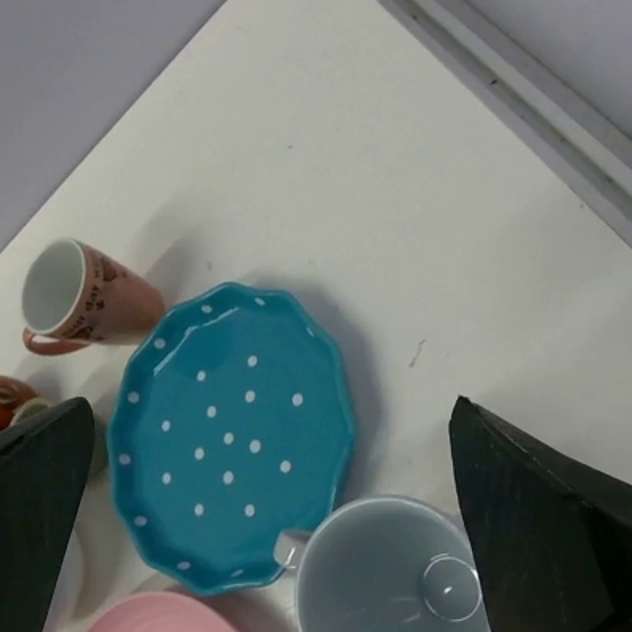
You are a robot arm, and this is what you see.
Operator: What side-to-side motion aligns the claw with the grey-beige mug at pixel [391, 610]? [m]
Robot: Just about 0.051 m right.
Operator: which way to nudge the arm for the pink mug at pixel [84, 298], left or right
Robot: The answer is left.
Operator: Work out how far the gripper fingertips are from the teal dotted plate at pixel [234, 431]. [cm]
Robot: roughly 26.7 cm
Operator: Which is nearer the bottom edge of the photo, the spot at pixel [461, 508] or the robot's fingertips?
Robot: The spot at pixel [461, 508] is closer to the bottom edge than the robot's fingertips.
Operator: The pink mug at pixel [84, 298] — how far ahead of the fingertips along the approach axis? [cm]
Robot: It's 19.9 cm.
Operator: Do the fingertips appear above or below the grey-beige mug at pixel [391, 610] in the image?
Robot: In the image, the fingertips are above the grey-beige mug at pixel [391, 610].
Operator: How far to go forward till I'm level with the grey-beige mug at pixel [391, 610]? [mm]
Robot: Looks like 8 mm.
